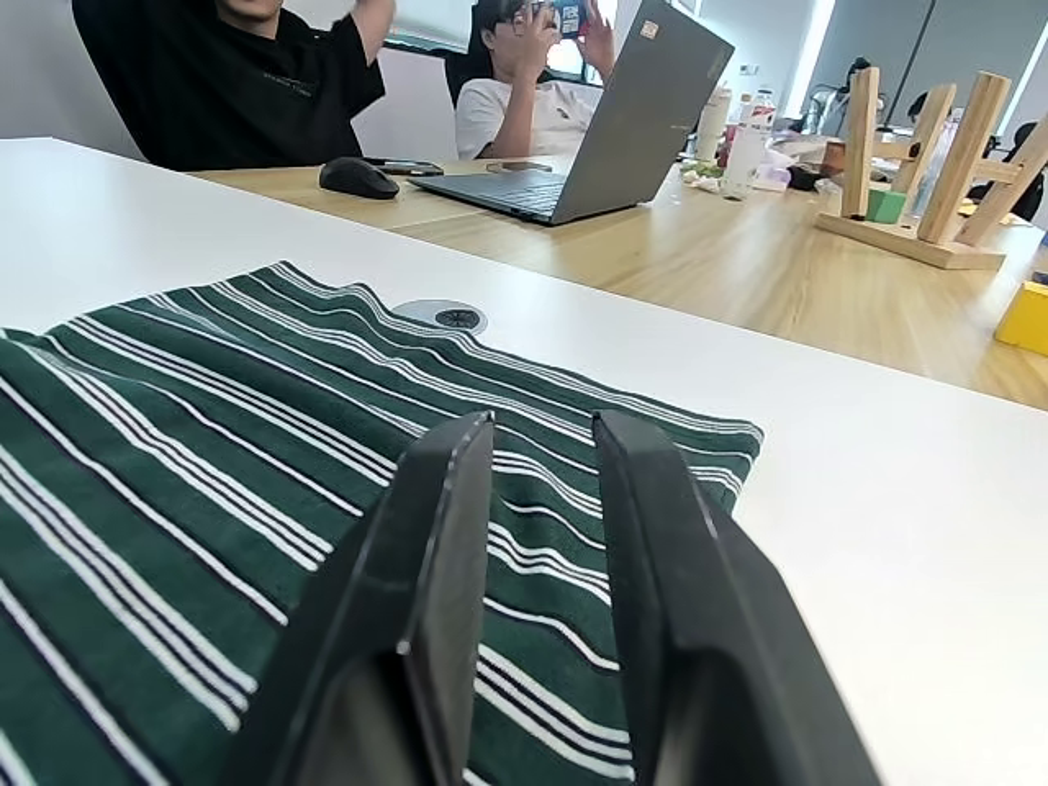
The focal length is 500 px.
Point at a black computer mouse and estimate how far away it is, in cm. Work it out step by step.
Position in the image: (357, 179)
Endpoints: (321, 170), (397, 184)
Size in the image = sqrt((397 - 321)^2 + (184 - 170)^2) = 77 px
True size: about 9.9 cm
Depth = focal length * true size / size in the image = 500 * 9.9 / 77 = 64.3 cm
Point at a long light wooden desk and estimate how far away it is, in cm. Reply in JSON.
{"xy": [786, 279], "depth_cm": 50.5}
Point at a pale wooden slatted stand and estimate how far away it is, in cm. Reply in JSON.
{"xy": [958, 164], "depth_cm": 55.3}
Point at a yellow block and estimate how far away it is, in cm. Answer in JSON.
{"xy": [1024, 316], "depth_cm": 39.1}
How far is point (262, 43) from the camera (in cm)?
85.5
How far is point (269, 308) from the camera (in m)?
0.275
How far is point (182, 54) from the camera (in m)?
0.804
